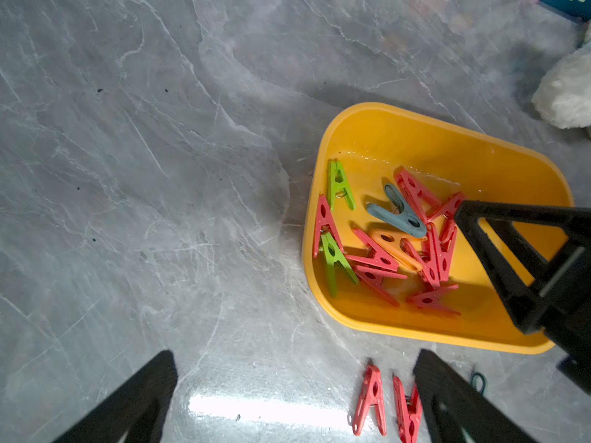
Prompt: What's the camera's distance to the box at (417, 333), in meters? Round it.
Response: Around 0.18 m

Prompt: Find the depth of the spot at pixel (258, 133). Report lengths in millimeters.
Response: Around 246 mm

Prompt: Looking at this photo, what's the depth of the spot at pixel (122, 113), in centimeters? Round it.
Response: Around 23 cm

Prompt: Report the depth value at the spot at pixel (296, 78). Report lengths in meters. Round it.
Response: Around 0.26 m

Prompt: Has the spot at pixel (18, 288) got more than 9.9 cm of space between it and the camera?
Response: Yes

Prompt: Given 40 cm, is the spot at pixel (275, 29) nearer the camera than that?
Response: Yes

